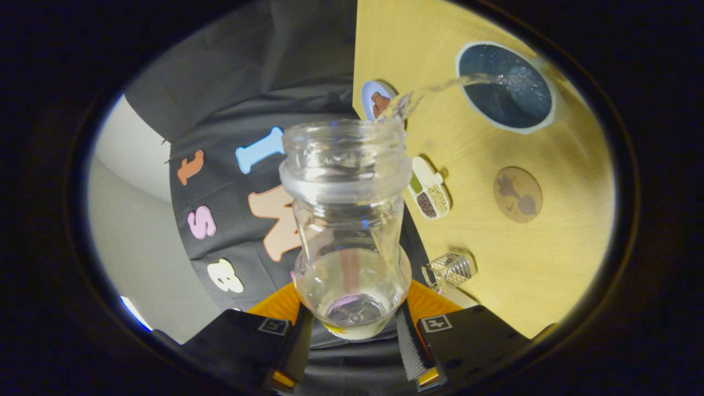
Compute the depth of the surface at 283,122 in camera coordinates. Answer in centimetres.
74.3 cm
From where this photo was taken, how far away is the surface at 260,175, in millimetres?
750 mm
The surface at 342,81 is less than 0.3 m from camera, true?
no
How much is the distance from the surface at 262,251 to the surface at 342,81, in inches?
41.8 in
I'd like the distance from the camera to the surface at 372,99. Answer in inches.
15.4 in
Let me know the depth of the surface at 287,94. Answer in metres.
0.737 m
